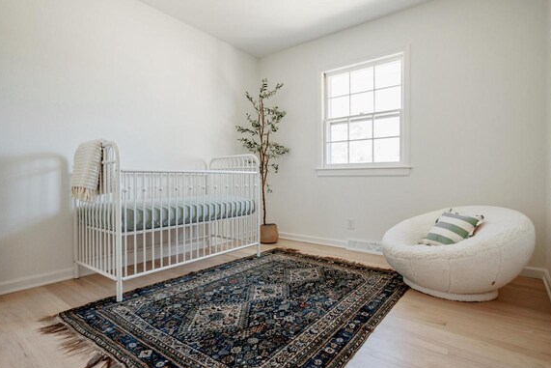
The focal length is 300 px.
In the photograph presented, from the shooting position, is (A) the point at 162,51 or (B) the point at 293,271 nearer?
(B) the point at 293,271

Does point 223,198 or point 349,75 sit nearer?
point 223,198

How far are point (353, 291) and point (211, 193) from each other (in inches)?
71.2

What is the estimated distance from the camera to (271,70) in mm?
3905

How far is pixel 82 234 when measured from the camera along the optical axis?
2267mm

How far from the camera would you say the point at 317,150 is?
347cm

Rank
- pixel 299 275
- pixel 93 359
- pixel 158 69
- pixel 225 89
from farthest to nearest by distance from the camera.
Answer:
pixel 225 89 → pixel 158 69 → pixel 299 275 → pixel 93 359

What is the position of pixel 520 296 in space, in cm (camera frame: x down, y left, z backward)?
(72, -157, -194)

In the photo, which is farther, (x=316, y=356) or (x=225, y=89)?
(x=225, y=89)

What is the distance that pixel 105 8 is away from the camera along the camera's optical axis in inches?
97.7

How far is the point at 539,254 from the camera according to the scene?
2.30 meters

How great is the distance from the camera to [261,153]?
3688 millimetres

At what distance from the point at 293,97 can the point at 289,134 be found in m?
0.46

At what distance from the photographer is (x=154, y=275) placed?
2355 mm

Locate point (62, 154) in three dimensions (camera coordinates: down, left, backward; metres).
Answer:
(-0.23, 1.61, -2.23)

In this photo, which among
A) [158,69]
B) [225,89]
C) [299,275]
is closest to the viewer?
[299,275]

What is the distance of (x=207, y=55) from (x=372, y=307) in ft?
9.91

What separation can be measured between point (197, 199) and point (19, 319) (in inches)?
50.4

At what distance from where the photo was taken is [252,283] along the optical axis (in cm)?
213

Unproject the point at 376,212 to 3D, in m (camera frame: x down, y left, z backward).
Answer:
(0.29, -1.03, -3.06)

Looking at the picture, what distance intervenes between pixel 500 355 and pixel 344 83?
2.80 m

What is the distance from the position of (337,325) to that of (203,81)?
111 inches

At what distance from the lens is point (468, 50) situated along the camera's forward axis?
2.57m
